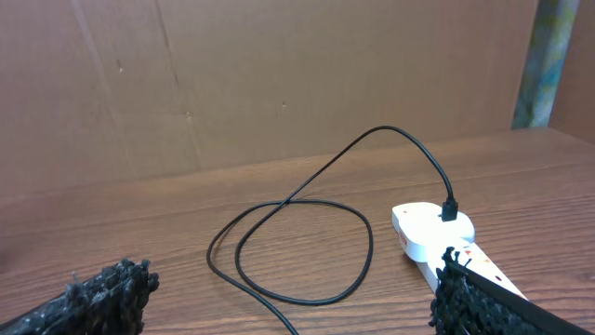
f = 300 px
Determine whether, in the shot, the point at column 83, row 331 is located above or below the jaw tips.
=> The point at column 83, row 331 appears below the jaw tips in the shot.
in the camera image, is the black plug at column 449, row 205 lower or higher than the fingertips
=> In the camera image, the black plug at column 449, row 205 appears higher than the fingertips.
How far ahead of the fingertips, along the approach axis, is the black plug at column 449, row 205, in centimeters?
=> Around 18.4 cm to go.
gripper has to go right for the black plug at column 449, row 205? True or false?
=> True
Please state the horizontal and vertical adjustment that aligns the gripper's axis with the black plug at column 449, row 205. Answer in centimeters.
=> Go 15.2 cm to the right and 8.7 cm down.
